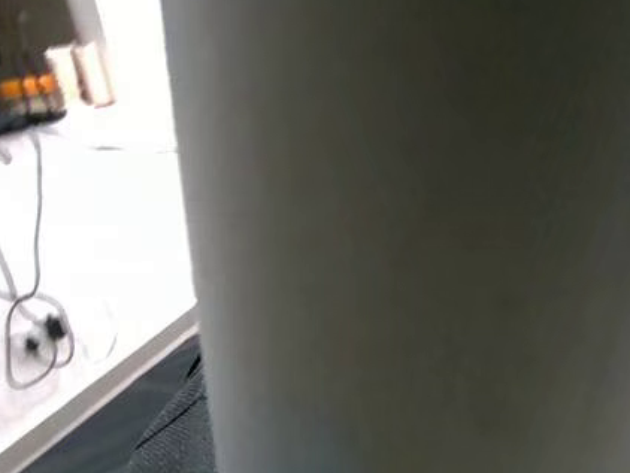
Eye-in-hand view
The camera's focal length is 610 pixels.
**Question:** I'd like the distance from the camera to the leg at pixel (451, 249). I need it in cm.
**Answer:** 4.4 centimetres

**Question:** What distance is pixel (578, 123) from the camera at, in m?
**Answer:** 0.040 metres

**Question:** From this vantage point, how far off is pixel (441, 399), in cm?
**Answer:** 4.9 centimetres

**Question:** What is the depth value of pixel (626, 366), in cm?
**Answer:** 4.7 centimetres

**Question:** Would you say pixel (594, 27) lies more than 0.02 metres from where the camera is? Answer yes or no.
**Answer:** yes

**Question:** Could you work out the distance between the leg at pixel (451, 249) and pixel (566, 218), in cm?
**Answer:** 0.8 centimetres

